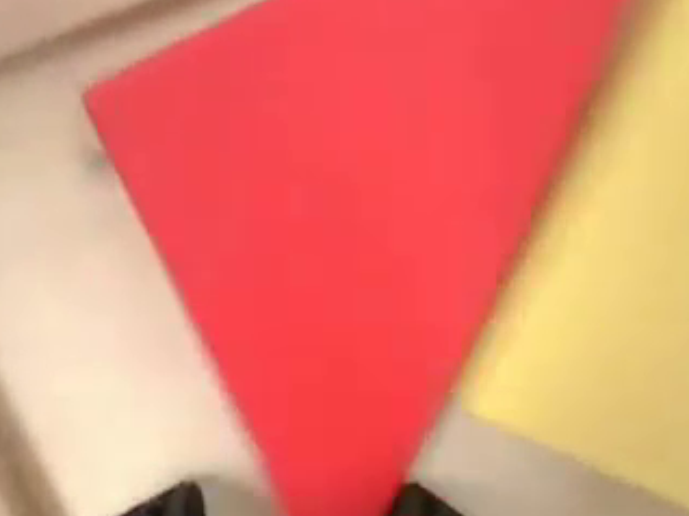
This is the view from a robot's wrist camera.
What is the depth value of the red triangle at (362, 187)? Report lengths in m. ~0.116 meters
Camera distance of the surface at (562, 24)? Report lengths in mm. ~117 millimeters
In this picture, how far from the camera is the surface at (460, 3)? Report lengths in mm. ~113 millimeters
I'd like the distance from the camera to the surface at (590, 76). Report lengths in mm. ~120 millimeters
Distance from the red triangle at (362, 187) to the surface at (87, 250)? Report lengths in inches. ~1.3 inches
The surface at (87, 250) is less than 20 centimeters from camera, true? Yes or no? yes
